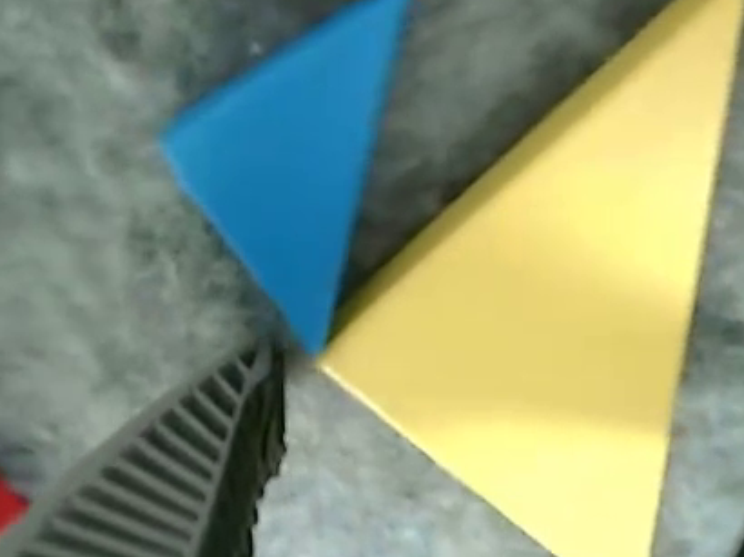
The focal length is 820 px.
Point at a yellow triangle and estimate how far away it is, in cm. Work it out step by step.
Pixel: (559, 291)
Opposite edges: (409, 244), (696, 293)
Span in the image = sqrt((696 - 409)^2 + (293 - 244)^2) = 291 px
True span: about 3.7 cm
Depth = focal length * true span / span in the image = 820 * 3.7 / 291 = 10.4 cm
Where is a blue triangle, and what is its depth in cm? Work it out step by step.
Pixel: (296, 142)
Opposite edges: (176, 119), (367, 167)
Span in the image = sqrt((367 - 176)^2 + (167 - 119)^2) = 197 px
True span: about 2.2 cm
Depth = focal length * true span / span in the image = 820 * 2.2 / 197 = 9.2 cm
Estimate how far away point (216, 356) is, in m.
0.11
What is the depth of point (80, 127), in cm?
9.8
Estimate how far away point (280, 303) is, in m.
0.10
